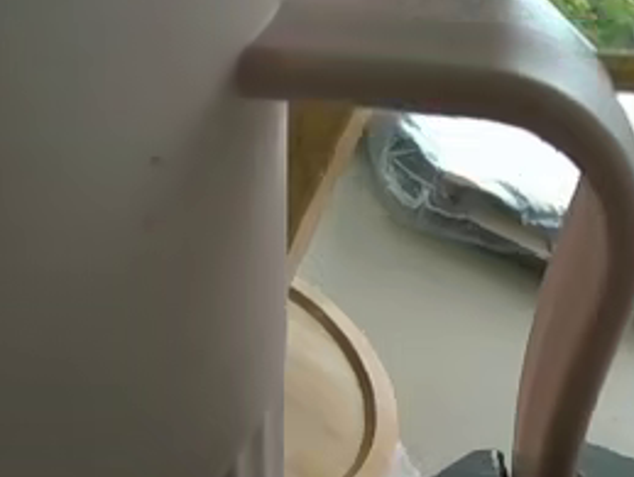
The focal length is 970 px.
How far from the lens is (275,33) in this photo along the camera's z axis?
2.76 inches

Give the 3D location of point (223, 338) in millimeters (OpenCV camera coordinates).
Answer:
(-7, 8, 79)

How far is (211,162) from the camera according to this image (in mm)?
72

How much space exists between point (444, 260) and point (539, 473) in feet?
1.117

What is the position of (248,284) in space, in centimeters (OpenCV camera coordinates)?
(-0.5, 0.4, 8.0)

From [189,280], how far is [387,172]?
0.341 metres

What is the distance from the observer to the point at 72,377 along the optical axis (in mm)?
71

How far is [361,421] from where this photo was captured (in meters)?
0.282

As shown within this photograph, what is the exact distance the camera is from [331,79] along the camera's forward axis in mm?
67

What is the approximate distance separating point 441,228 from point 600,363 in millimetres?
338

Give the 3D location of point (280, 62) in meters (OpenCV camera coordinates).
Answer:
(-0.002, -0.012, 0.069)

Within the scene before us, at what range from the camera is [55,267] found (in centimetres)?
6.7

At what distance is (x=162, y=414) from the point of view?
0.253 ft

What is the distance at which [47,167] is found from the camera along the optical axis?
0.213 feet

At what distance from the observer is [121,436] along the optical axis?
75 mm
